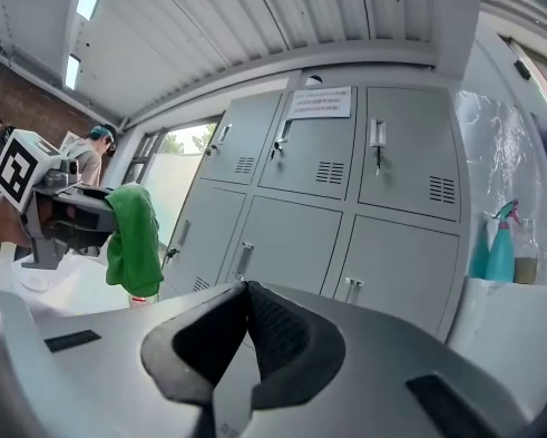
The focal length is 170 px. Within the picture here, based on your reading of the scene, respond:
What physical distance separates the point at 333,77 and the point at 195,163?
1853 millimetres

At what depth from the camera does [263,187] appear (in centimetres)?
52.4

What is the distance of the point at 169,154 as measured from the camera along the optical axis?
92.41 inches

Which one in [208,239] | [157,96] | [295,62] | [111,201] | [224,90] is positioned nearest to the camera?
[111,201]

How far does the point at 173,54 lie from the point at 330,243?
256.6cm

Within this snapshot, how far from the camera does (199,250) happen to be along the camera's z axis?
0.564m

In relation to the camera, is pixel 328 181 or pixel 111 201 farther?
pixel 328 181

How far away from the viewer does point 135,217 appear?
152 millimetres

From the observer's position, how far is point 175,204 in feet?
6.516

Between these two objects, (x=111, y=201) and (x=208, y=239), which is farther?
(x=208, y=239)

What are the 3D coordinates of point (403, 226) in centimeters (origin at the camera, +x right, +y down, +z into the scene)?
(30.6, 2.3, 35.3)

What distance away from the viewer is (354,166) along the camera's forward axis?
42.7cm

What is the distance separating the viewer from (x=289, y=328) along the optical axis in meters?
0.077

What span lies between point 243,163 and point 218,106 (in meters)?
1.829

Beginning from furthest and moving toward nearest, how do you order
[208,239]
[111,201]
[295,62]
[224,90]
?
[224,90]
[295,62]
[208,239]
[111,201]

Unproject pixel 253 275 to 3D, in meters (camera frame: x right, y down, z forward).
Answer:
(-0.055, 0.162, 0.468)

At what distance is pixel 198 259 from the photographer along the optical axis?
21.89 inches

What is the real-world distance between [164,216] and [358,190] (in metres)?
2.350

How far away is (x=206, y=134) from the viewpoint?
6.779 ft

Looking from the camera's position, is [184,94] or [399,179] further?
[184,94]

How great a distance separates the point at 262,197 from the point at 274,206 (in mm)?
53

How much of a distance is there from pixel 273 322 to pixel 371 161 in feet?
1.537

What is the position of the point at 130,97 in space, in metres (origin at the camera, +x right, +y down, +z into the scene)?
(-2.701, -2.322, 2.058)
